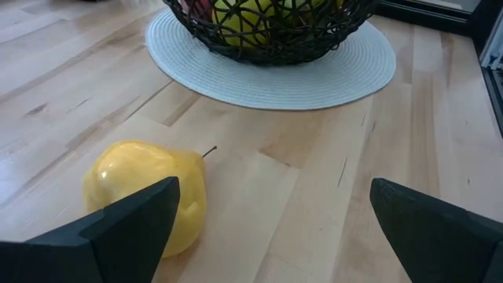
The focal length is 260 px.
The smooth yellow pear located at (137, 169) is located 0.086 metres from the end effector's fingertips.
